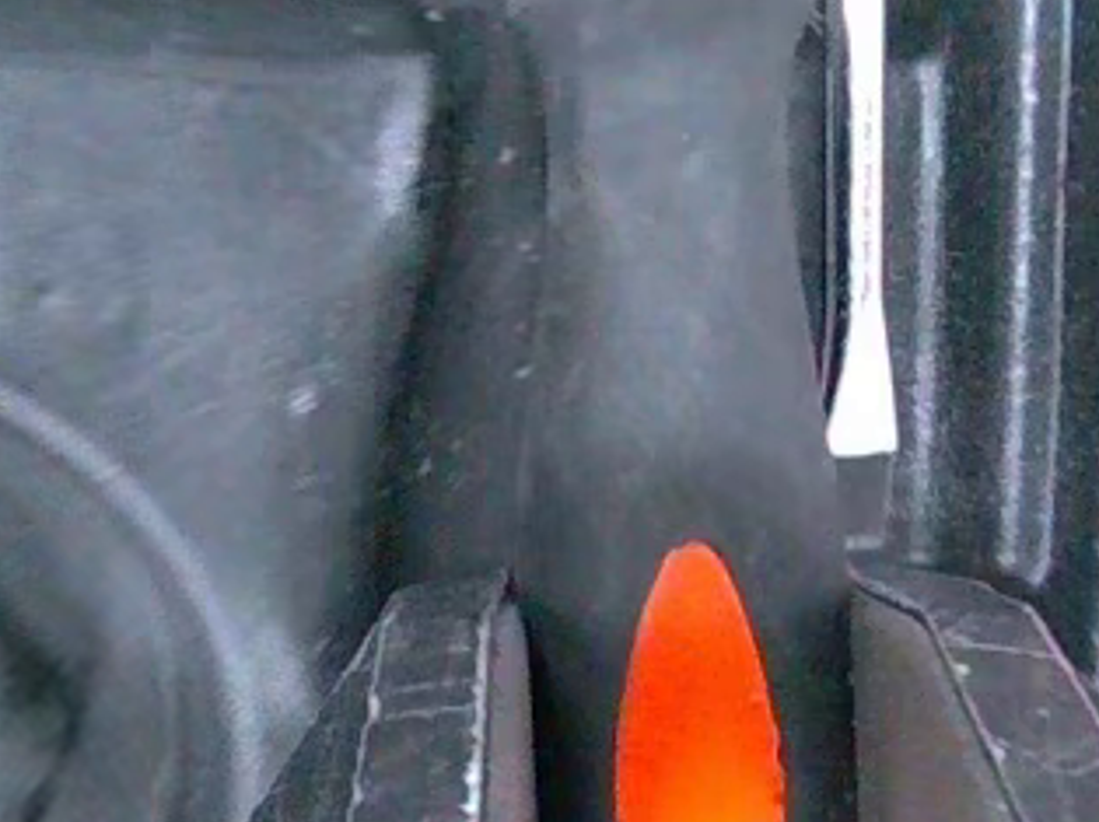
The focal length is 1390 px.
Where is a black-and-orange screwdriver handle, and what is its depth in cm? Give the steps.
Location: (684, 407)
Opposite edges: (518, 515), (836, 501)
Size in the image = √((836 − 518)² + (515 − 501)²) = 318 px
True size ≈ 2.3 cm
Depth = focal length × true size / size in the image = 1390 × 2.3 / 318 = 10.1 cm
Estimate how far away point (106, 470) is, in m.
0.086
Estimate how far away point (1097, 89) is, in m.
0.106
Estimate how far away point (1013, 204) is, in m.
0.107
